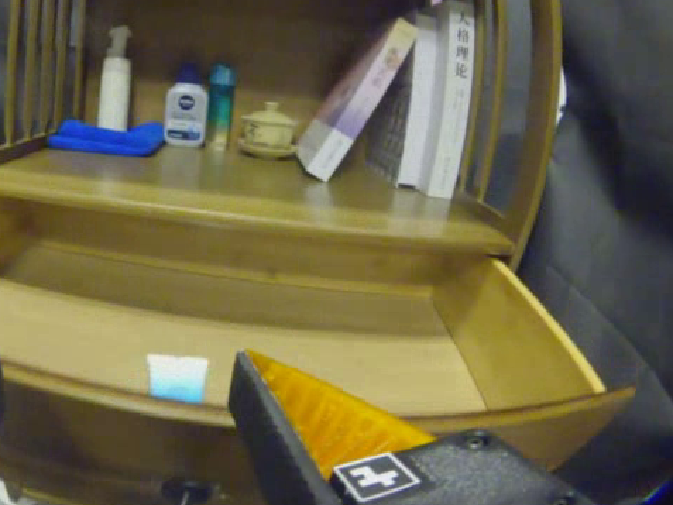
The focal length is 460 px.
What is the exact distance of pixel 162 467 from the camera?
0.608 ft

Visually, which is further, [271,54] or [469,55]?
[271,54]

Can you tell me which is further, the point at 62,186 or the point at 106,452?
the point at 62,186

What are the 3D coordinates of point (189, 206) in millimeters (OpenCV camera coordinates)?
(-125, -45, 370)

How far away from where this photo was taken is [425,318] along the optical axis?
0.505 m

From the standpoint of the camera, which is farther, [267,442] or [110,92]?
[110,92]

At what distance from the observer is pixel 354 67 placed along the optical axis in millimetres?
584

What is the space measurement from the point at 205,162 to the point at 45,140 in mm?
214

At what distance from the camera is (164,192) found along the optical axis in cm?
39.3

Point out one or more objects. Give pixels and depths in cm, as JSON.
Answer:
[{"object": "small dark knob", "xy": [185, 498], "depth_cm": 19.1}, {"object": "folded blue cloth", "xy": [106, 138], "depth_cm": 50.4}, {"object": "white spray bottle", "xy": [114, 78], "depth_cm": 54.6}, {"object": "lidded cup", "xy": [270, 129], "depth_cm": 59.6}, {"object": "countertop", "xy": [230, 192], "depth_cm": 43.3}]

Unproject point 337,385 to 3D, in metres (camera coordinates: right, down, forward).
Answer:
(0.011, 0.126, 0.369)

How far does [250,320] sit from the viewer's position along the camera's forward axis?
430mm

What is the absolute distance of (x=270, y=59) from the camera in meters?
0.627

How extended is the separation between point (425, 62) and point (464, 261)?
27.1 cm

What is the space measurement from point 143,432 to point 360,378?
0.787 feet

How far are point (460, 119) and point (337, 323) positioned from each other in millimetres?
307

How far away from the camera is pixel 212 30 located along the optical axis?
23.14 inches

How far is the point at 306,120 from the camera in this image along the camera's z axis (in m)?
0.679
